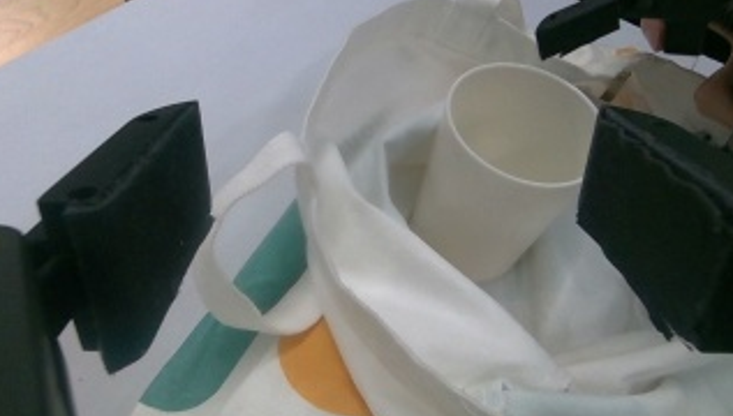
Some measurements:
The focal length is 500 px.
What distance is there between the spot at [75, 211] and the cup at [502, 156]? Use a full sentence.
The distance of the spot at [75, 211] from the cup at [502, 156] is about 223 mm.
Let me know the depth of the cup at [502, 156]. Use a full sentence.
The image puts the cup at [502, 156] at a depth of 260 mm.
Compare the depth of the spot at [220, 98] and the spot at [387, 42]. Which is farther? Use a full sentence.
Comparing how far the spot at [220, 98] and the spot at [387, 42] are from the camera, the farther is the spot at [220, 98].
